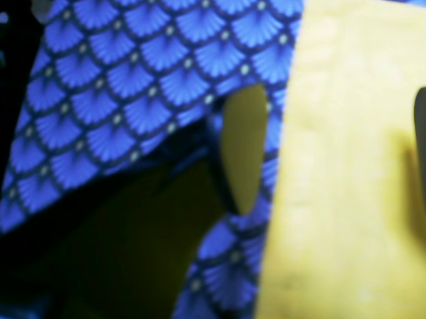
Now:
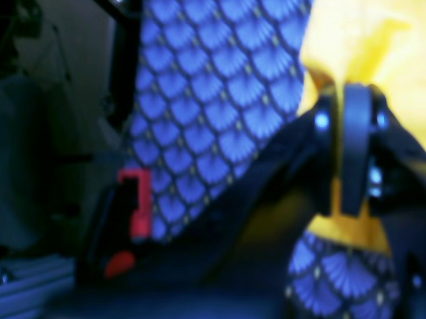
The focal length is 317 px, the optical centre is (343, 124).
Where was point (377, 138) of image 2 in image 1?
on the gripper
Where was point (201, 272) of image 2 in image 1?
on the gripper
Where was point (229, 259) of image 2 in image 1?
on the gripper
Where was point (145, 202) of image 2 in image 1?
out of view
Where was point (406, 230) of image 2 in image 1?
on the gripper
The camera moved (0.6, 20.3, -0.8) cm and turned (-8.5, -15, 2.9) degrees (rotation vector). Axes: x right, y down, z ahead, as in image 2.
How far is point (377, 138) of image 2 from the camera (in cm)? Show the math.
In image 1: it moves with the camera, so can't triangulate
Depth by eye: about 9.4 cm
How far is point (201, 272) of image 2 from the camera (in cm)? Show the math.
In image 1: it moves with the camera, so can't triangulate
Depth by eye: about 5.0 cm
